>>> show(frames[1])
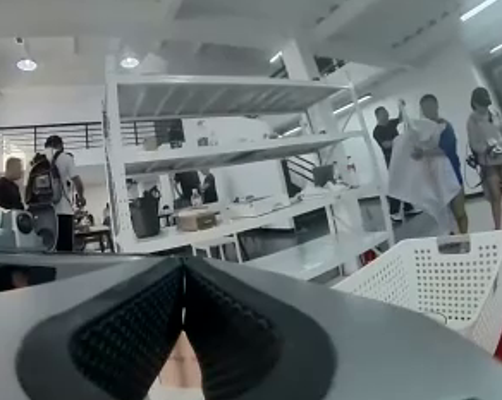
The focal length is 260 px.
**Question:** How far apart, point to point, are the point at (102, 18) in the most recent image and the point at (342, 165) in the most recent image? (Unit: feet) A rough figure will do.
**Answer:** 8 feet

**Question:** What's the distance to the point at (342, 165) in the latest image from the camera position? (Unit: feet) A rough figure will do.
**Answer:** 7 feet

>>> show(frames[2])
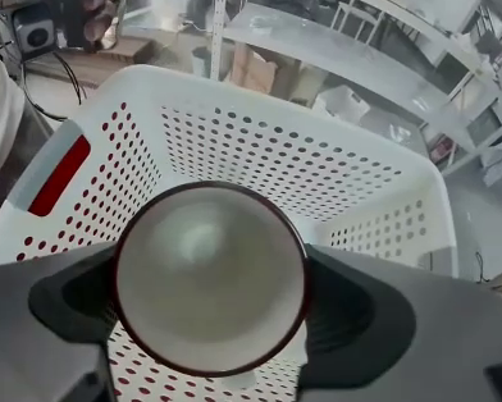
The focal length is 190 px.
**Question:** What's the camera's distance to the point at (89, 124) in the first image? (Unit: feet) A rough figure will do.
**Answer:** 21 feet

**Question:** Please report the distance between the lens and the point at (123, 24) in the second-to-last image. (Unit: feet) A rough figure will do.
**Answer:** 5 feet

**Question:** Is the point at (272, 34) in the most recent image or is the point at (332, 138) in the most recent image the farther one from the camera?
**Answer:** The point at (272, 34) in the most recent image

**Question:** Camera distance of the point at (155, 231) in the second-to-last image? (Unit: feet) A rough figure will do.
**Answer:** 5 feet

